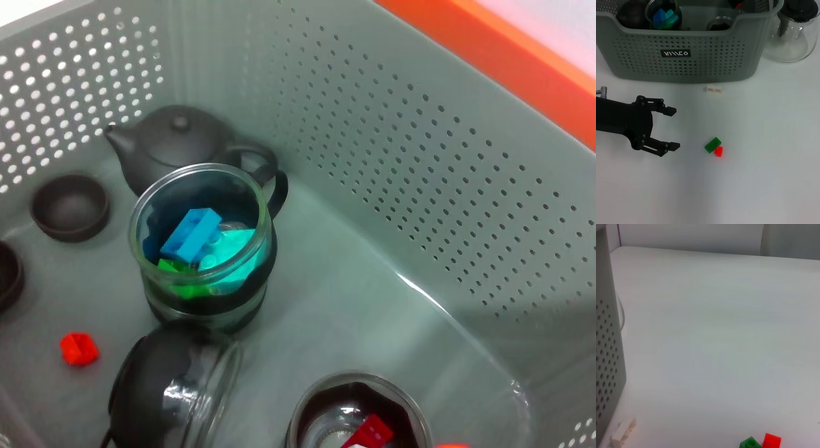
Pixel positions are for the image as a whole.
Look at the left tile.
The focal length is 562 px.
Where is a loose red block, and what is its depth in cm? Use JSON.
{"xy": [78, 349], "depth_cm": 33.3}
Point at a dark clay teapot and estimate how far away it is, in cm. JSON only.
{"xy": [182, 149], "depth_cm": 37.1}
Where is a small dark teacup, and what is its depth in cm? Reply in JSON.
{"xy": [69, 208], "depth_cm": 38.0}
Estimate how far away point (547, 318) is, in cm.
33.1
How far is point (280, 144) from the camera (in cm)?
41.1
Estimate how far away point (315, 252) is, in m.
0.400
